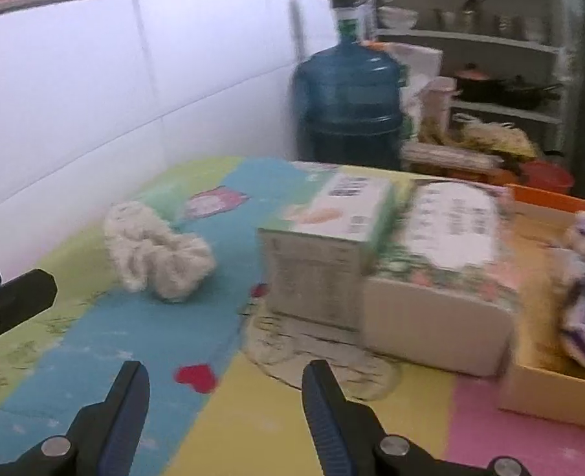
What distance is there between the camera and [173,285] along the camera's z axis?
0.269 meters

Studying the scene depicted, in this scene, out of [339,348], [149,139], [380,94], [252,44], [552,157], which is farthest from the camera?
[552,157]

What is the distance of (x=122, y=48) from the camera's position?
1.440ft

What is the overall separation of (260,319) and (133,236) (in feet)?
0.391

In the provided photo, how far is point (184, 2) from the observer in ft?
1.755

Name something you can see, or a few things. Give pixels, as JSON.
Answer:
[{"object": "tray", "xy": [576, 395]}]

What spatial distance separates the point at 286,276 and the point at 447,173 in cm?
87.0

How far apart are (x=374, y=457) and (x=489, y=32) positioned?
7.450 ft

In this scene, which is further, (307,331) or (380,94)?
(380,94)

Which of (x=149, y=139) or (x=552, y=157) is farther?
(x=552, y=157)

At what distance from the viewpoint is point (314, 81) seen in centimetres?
96.6

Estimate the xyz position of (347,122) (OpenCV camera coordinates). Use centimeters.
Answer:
(14.6, -29.5, 99.0)

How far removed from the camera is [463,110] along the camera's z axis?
70.90 inches

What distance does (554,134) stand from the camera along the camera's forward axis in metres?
1.661

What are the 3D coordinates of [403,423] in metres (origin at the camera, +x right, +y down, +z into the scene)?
(0.059, 0.092, 0.180)

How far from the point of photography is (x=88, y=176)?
423 millimetres

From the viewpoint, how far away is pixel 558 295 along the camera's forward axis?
24.4 centimetres

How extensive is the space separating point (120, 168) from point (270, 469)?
1.391 feet
